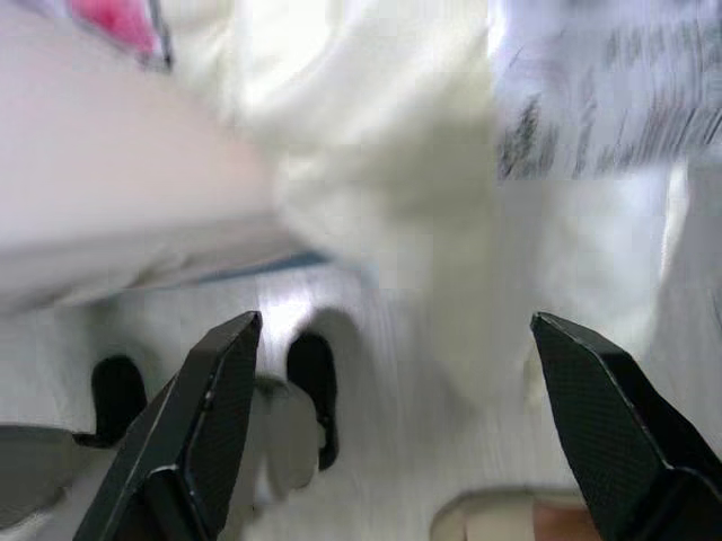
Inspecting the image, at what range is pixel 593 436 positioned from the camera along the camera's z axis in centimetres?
8.6

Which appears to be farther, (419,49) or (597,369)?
(419,49)

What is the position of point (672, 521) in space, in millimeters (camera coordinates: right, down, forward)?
(47, 39, 70)

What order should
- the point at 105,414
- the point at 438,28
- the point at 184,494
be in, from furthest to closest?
the point at 105,414 > the point at 438,28 > the point at 184,494

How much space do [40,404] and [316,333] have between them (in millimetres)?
409

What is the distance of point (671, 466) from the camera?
0.216ft

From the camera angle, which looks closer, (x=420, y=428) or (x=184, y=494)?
(x=184, y=494)

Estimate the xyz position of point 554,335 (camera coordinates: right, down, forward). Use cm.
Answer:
(4.4, 1.6, 10.4)

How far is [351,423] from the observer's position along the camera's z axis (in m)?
0.64

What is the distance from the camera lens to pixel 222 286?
0.65m

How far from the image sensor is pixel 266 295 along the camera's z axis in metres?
0.65

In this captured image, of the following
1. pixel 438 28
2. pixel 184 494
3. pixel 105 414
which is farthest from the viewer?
pixel 105 414

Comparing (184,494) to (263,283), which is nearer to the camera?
(184,494)

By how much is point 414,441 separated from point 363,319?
0.608ft

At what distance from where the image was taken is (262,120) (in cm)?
15.8

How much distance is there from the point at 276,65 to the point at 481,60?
0.210 feet

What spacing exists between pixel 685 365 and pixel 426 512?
43.1 centimetres

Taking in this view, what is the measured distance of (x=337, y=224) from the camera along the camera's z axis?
0.18 meters

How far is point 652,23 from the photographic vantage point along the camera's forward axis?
134mm

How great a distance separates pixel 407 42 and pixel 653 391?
104mm

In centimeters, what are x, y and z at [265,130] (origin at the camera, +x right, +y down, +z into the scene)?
(-3.4, -4.7, 16.1)

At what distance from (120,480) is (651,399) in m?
0.08

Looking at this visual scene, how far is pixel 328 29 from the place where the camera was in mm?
136
